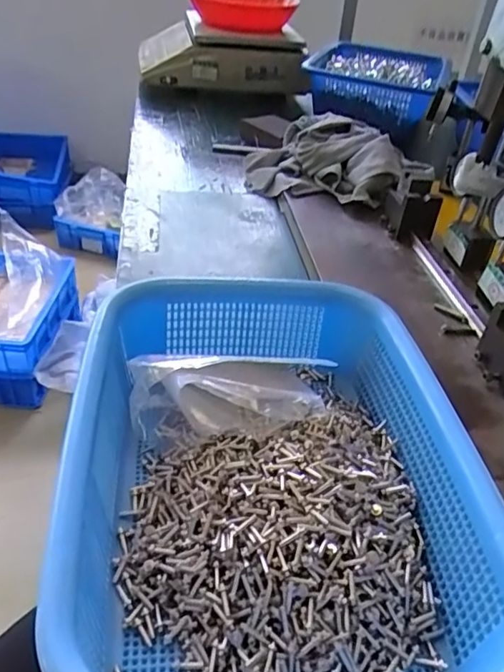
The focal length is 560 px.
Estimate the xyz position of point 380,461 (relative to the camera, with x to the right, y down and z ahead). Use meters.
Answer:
(0.080, 0.078, 0.349)

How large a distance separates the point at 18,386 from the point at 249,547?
123.2 centimetres

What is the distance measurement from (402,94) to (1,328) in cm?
100.8

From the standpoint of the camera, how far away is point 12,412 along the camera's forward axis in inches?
55.23

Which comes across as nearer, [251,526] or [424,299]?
[251,526]

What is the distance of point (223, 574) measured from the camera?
281 mm

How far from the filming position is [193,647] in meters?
0.266

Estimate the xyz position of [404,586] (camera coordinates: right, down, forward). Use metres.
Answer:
(0.078, 0.128, 0.287)

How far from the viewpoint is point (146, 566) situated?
0.294 m

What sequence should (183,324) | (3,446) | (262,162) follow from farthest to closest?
1. (3,446)
2. (262,162)
3. (183,324)

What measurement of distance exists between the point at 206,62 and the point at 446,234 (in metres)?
0.589

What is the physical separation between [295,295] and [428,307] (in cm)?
15.9

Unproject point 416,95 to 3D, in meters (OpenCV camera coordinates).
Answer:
(0.256, -0.375, 0.876)

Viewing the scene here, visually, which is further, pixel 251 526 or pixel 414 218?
pixel 414 218

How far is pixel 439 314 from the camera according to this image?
501 mm

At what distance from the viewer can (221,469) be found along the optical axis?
0.322m

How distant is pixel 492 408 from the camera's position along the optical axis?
41.1cm

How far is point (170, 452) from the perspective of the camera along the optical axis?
36.2cm

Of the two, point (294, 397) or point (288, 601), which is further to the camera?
point (294, 397)

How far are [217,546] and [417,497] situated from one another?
0.122 metres

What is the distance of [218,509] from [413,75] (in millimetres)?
964

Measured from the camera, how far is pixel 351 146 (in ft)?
2.316

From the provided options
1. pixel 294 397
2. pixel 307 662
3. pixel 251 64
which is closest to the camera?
pixel 307 662
